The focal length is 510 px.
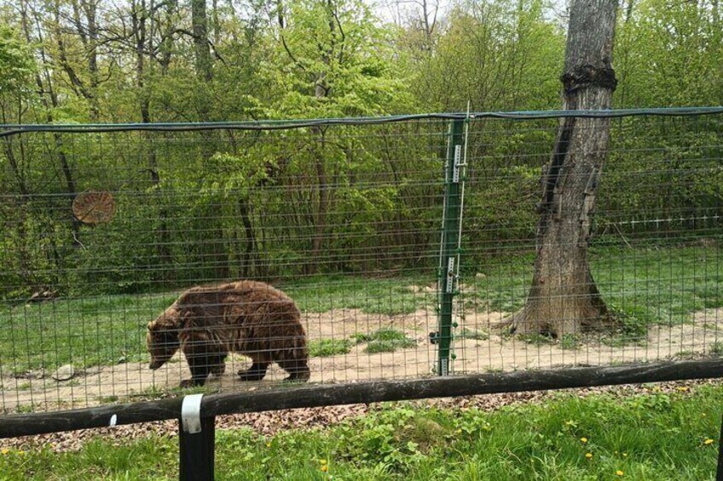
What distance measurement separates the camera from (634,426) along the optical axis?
3.55m

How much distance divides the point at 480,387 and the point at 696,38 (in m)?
17.7

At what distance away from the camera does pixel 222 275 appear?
23.6ft

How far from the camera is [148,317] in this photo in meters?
7.94

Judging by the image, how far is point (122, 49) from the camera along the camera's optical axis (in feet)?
57.7

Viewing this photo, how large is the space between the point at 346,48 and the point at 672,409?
11.8 meters

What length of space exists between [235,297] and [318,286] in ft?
3.20

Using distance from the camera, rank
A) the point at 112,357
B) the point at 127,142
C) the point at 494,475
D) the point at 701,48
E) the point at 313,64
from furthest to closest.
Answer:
the point at 701,48 → the point at 313,64 → the point at 112,357 → the point at 127,142 → the point at 494,475

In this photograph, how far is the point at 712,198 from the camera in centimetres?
648

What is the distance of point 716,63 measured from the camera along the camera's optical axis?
15109 mm

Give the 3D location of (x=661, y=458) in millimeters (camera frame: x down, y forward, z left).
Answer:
(1360, 3168, -1867)

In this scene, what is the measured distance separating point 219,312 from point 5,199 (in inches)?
92.3

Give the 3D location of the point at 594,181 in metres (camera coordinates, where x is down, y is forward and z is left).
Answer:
(-0.69, 5.93, -2.72)

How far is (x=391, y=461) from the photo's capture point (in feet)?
10.7

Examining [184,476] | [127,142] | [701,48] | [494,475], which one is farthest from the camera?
[701,48]

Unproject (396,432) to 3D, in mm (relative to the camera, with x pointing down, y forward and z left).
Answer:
(1367, 3623, -252)

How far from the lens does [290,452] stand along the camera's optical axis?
348 cm

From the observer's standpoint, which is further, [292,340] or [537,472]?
[292,340]

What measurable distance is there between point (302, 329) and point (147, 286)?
2.71 metres

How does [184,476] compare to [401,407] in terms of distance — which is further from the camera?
[401,407]

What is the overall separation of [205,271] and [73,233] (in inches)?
93.4

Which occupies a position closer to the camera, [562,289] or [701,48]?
[562,289]

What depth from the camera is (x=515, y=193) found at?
9.03m
